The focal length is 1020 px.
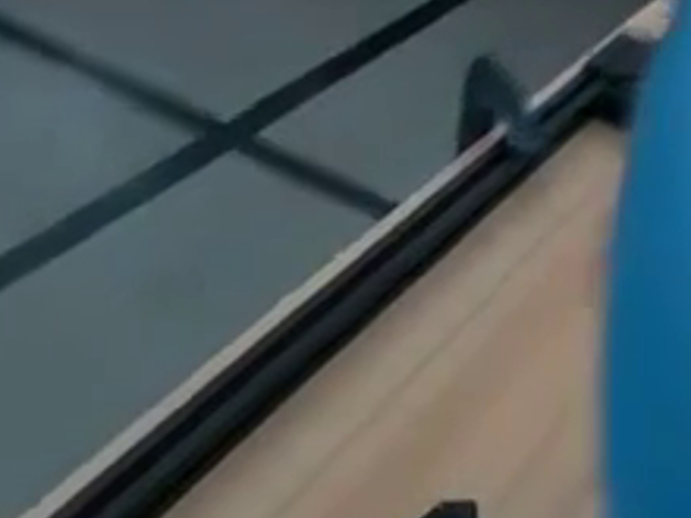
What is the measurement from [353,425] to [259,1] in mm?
2339

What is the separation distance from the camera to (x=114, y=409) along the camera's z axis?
159.2 cm

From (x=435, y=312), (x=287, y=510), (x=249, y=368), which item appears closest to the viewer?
(x=287, y=510)

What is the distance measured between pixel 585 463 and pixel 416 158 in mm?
1756

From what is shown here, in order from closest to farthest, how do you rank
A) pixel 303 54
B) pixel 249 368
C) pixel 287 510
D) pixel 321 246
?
1. pixel 287 510
2. pixel 249 368
3. pixel 321 246
4. pixel 303 54

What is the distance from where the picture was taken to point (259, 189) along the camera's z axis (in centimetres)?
203.7

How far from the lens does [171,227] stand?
76.56 inches

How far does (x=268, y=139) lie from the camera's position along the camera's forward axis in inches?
85.54

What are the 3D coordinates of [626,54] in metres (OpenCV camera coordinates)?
(0.175, -0.127, 0.630)

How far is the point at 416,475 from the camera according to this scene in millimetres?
404

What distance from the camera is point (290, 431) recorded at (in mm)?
423

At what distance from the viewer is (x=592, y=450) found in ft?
1.35

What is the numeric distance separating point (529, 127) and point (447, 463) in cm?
22.6

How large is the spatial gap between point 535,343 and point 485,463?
0.251ft

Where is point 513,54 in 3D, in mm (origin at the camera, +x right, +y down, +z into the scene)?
(409, -487, 2482)

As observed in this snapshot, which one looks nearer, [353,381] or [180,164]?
[353,381]

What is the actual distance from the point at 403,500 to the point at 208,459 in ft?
0.25

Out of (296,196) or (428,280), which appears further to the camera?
(296,196)

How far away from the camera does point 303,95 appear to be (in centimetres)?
231.6

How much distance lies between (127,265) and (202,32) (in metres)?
0.85

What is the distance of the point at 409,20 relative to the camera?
2.61 meters

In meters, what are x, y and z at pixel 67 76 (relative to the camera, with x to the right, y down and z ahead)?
(-0.566, -0.374, 2.360)
